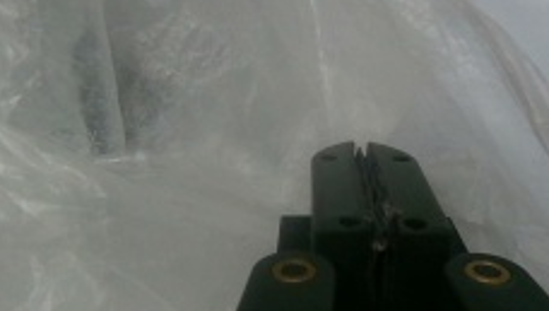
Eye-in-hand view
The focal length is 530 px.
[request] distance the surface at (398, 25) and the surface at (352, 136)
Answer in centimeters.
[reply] 3.8 cm.
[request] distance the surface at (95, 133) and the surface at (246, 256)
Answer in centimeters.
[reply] 5.7 cm.
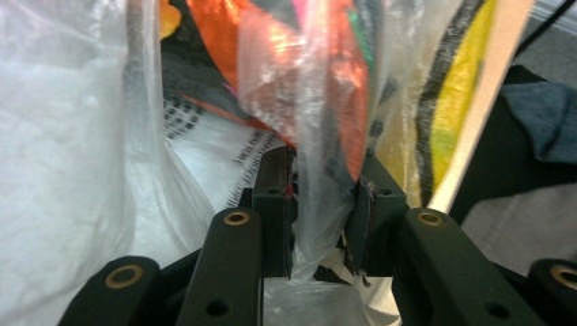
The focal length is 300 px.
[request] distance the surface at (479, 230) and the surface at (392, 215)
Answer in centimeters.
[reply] 15.9 cm.
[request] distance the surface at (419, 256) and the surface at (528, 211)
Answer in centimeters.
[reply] 18.9 cm.
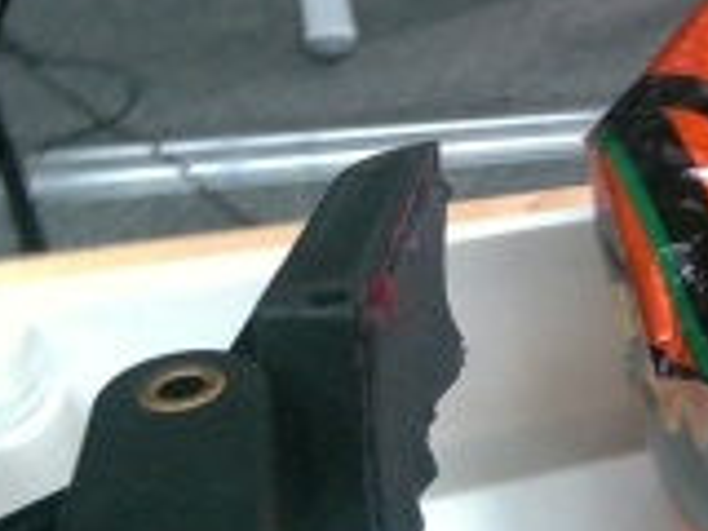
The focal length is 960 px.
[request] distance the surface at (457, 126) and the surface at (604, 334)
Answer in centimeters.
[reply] 103.5 cm.
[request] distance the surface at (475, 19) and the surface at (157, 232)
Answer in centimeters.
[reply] 56.6 cm.
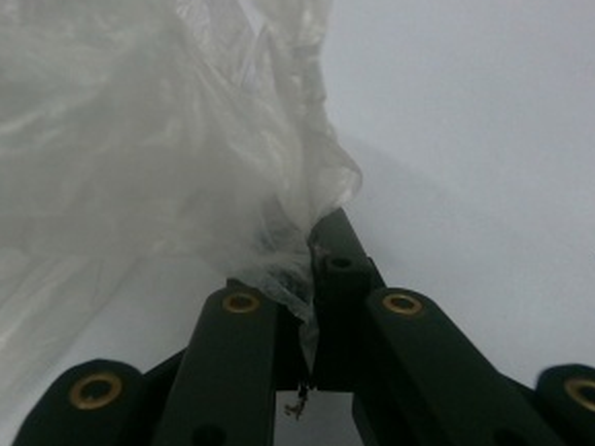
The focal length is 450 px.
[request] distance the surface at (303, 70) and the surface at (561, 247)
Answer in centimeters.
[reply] 9.9 cm.
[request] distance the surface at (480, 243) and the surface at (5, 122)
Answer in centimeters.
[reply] 15.0 cm.
